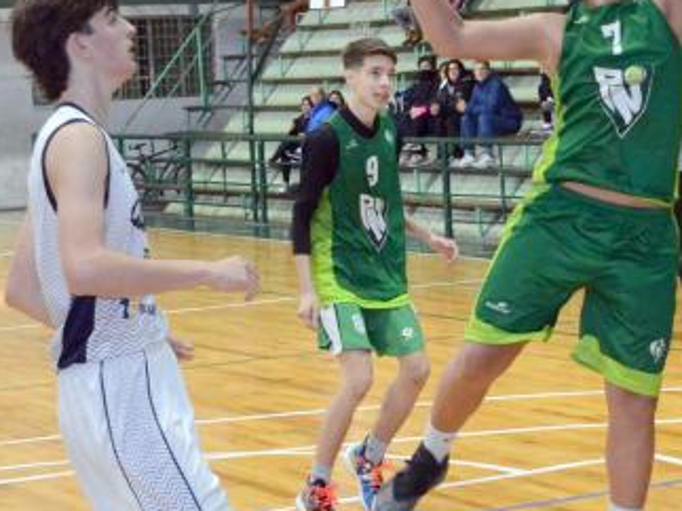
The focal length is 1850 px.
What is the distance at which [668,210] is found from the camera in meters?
5.12

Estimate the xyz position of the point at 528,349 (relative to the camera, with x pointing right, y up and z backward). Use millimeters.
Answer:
(1116, -557, -10971)

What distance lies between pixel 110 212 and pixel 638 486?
80.0 inches

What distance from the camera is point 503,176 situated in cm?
1726

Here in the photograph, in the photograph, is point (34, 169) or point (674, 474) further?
point (674, 474)

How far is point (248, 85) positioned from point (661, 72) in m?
19.4

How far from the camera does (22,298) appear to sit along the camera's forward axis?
3839 mm

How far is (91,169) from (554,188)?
2.02 meters

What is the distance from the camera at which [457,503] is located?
22.7 feet

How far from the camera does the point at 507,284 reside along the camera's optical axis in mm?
5236

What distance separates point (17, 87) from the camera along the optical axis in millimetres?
25993

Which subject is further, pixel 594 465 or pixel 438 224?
pixel 438 224

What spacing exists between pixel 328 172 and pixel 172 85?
20.4 meters

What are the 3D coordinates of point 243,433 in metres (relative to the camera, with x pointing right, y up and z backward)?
(-0.45, -0.82, -8.59)

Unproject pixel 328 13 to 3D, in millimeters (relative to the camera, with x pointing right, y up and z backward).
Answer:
(-170, 3249, -24785)

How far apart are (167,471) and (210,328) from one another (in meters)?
9.02

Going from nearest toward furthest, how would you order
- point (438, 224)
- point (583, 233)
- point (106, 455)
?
point (106, 455) → point (583, 233) → point (438, 224)

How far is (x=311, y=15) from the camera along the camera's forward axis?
25213mm

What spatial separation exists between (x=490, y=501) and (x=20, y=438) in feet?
9.29

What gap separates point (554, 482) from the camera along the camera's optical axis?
7190 mm

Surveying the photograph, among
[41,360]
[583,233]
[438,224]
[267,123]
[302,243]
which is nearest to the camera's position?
[583,233]

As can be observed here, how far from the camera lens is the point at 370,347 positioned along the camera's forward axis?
264 inches

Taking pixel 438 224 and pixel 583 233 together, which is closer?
pixel 583 233
